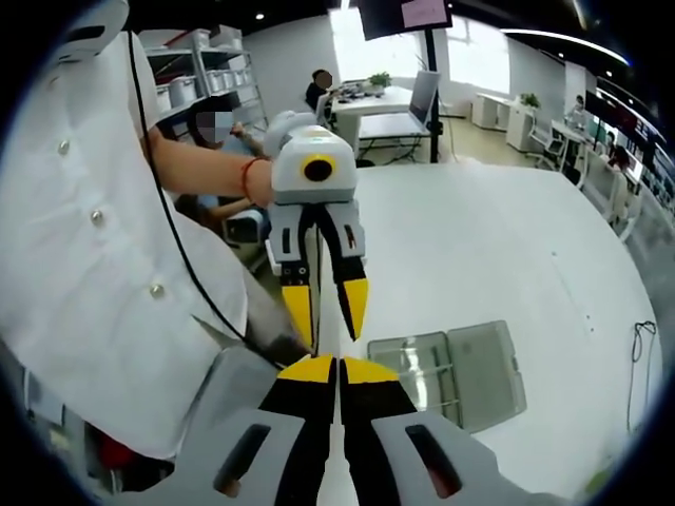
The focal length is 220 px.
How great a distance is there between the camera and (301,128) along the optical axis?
0.172m

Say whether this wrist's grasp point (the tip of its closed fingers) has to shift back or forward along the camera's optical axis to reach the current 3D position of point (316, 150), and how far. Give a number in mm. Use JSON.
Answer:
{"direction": "forward", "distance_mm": 30}

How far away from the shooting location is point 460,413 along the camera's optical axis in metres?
0.201

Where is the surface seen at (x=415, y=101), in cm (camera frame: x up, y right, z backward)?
(70.7, 34.7, -78.4)

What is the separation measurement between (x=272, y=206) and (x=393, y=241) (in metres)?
0.338

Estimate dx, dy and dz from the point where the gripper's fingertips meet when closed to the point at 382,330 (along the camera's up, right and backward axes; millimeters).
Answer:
(-58, 69, -224)

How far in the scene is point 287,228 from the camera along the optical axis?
191 mm

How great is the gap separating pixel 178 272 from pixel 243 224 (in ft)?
3.081

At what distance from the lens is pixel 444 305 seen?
0.360m

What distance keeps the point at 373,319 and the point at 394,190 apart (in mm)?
412

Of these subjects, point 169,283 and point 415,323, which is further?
point 415,323

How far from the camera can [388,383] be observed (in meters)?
0.080

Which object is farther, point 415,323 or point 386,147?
point 386,147

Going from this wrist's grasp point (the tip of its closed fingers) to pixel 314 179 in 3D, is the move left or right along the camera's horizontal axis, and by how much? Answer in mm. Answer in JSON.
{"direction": "left", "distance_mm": 23}

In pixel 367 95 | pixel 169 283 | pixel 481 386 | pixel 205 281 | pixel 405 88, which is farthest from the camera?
pixel 405 88

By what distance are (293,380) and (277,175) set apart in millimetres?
154

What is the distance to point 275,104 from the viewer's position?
329.8 centimetres

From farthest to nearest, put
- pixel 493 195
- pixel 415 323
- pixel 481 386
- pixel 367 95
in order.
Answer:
pixel 367 95
pixel 493 195
pixel 415 323
pixel 481 386

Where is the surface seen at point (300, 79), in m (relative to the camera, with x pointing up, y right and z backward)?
(3.247, -0.694, -3.059)

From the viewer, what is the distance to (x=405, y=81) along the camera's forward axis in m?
3.201

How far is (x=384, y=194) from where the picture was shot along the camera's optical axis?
61.2 cm

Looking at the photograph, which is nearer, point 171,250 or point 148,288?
point 148,288

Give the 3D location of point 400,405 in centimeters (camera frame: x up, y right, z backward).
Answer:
(-5.2, 2.2, -6.4)

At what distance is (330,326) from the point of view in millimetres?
370

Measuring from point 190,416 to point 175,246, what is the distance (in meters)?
0.182

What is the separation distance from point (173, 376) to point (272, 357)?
0.230 metres

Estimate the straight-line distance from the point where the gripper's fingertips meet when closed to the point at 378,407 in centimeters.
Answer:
6.3
